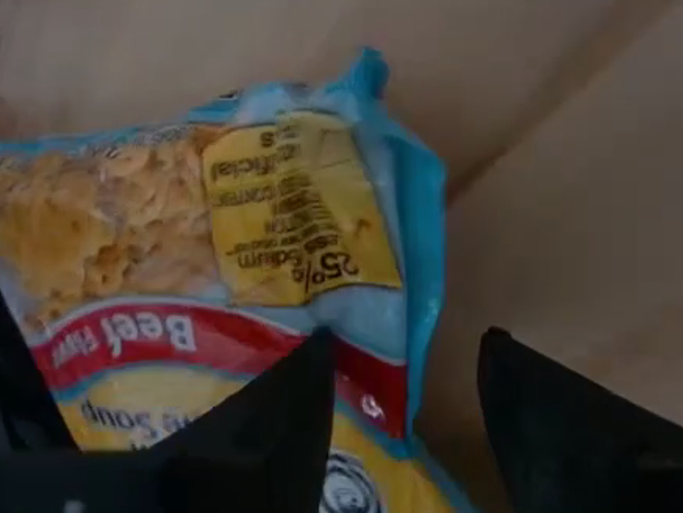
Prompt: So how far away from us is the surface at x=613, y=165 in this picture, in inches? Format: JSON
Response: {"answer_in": 4.2}

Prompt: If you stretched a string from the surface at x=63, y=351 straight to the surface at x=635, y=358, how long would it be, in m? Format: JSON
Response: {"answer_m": 0.148}

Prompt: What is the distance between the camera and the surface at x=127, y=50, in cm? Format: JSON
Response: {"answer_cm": 13.6}

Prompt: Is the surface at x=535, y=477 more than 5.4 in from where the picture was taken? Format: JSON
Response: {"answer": false}

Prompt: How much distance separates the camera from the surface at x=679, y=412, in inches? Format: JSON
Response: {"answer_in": 4.8}

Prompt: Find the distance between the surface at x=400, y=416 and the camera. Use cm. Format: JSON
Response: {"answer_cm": 11.1}

